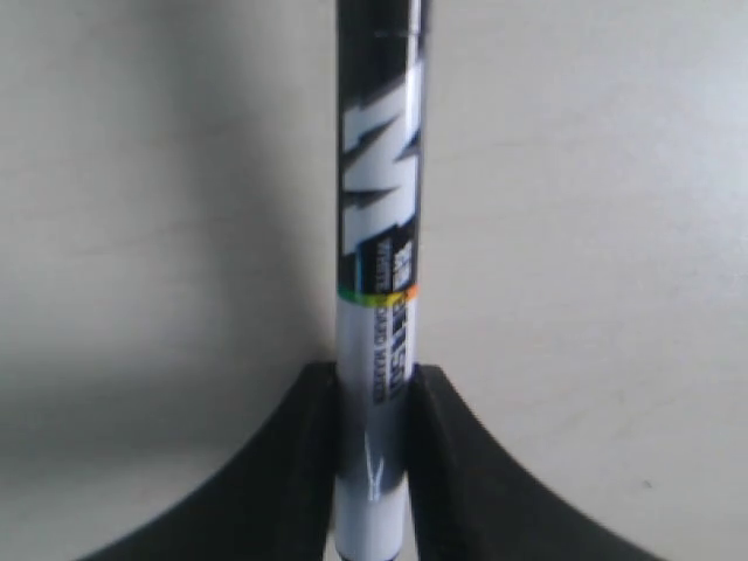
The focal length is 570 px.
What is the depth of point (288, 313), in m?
0.120
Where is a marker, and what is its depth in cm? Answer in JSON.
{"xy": [380, 32], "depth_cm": 8.1}
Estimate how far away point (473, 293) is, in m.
0.128
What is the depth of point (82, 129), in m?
0.101
